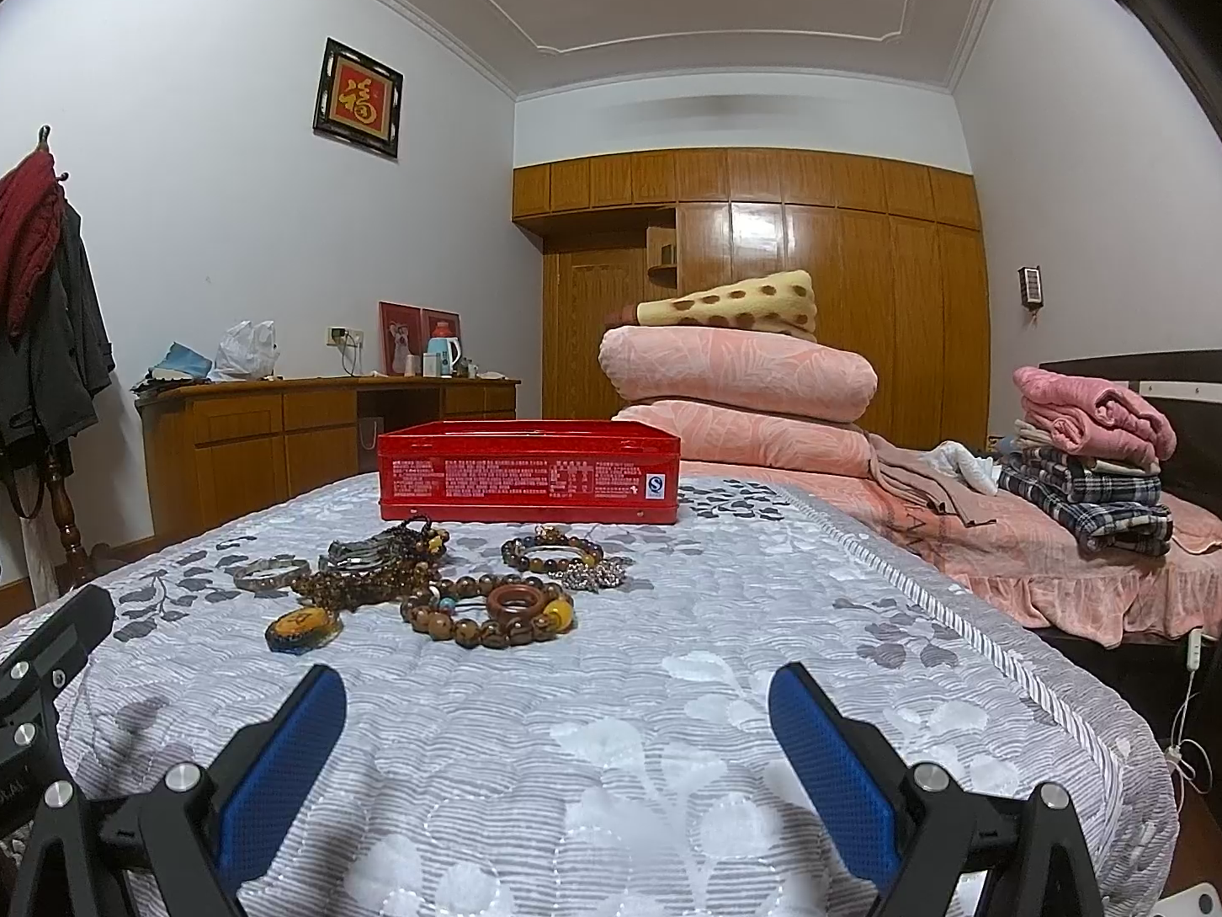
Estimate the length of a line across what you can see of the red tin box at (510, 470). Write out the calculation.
Real size ≈ 24.0 cm
Edge pixels: (378, 469), (678, 472)
Size in the image = sqrt((678 - 378)^2 + (472 - 469)^2) = 300 px
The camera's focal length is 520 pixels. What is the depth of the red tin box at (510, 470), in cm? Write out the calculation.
Depth = focal length * real size / size in the image = 520 * 24.0 / 300 = 41.6 cm
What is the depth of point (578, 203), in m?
3.387
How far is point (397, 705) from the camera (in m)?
0.162
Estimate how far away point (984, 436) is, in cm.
260.8
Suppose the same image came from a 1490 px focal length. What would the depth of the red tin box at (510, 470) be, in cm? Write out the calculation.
Depth = focal length * real size / size in the image = 1490 * 24.0 / 300 = 119.2 cm
